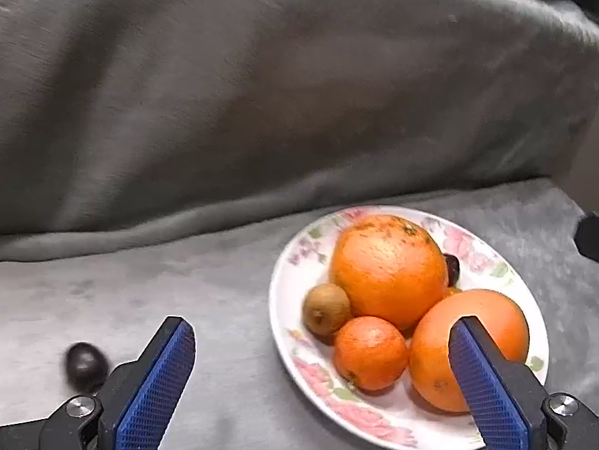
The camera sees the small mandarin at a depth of 7.9 inches.
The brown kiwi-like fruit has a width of 1.0 inches.
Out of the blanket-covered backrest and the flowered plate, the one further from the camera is the flowered plate.
